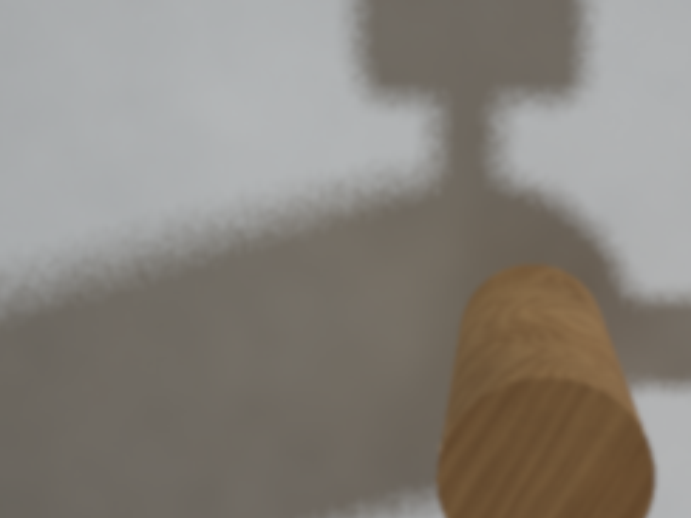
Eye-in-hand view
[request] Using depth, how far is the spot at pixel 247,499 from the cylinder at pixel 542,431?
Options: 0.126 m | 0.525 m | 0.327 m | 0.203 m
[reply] 0.126 m
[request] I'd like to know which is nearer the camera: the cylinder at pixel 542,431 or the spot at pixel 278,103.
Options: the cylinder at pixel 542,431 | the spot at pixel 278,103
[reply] the cylinder at pixel 542,431
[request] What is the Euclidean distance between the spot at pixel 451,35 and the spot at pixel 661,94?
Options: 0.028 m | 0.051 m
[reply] 0.051 m
